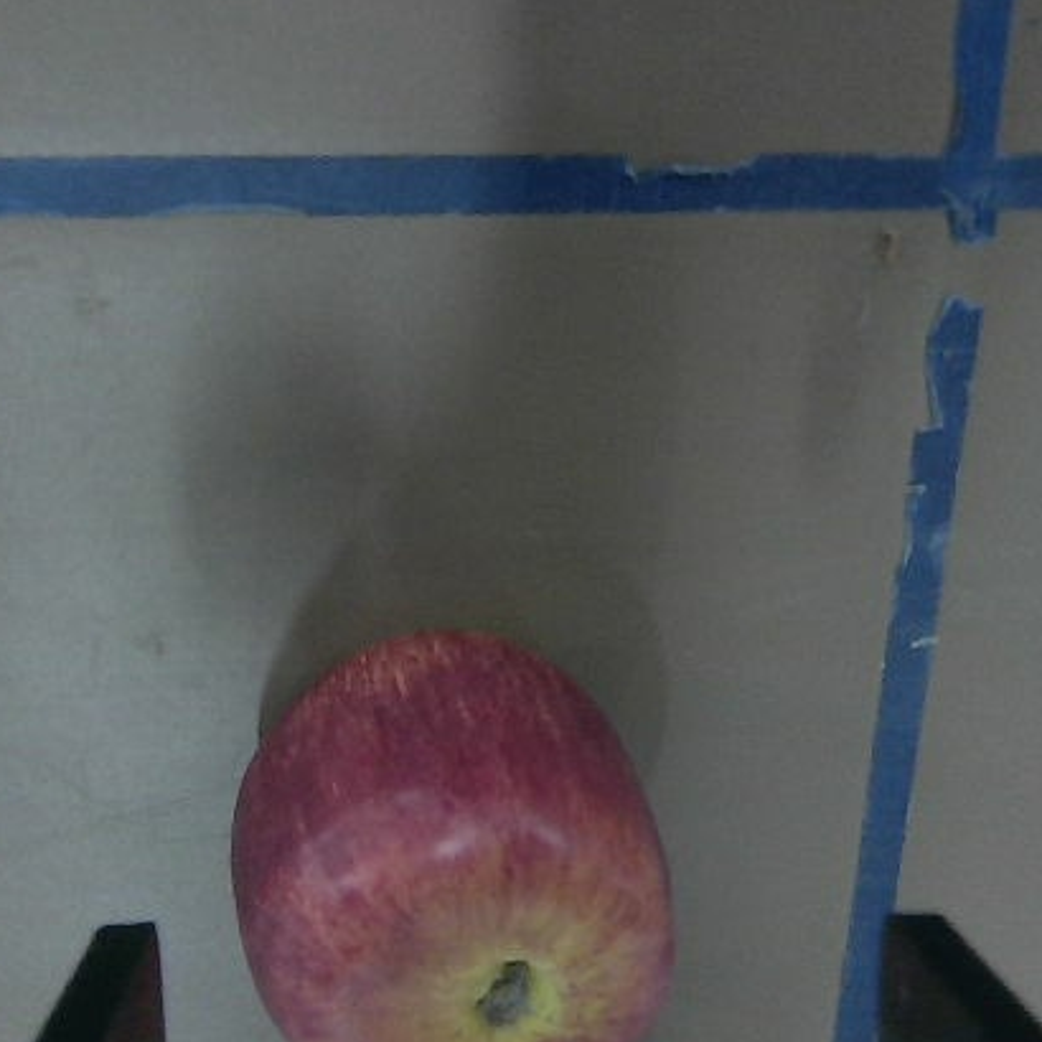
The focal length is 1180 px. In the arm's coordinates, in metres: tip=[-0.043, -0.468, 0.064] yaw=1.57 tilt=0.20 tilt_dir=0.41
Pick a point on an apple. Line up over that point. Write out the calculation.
Apple: at (456, 923)
Spot straight below the gripper: (496, 879)
Error right in the picture ≈ -0.006 m
Error up in the picture ≈ -0.007 m
Picture right, in the arm's axes = (cos(yaw), sin(yaw)) = (cos(1.57), sin(1.57)) = (0.001, 1.000)
Picture up, in the arm's axes = (-sin(yaw), cos(yaw)) = (-1.000, 0.001)
Move = error right * picture right + error up * picture up = -0.006 * (0.001, 1.000) + (-0.007) * (-1.000, 0.001) = (0.007, -0.006) m
Goal = tip + move = (-0.043, -0.468) + (0.007, -0.006) = (-0.036, -0.474) m
Length of the move = sqrt(0.007^2 + (-0.006)^2) = 0.009 m
Lined up already (within 0.02 m)? 0.009 < 0.02, so yes
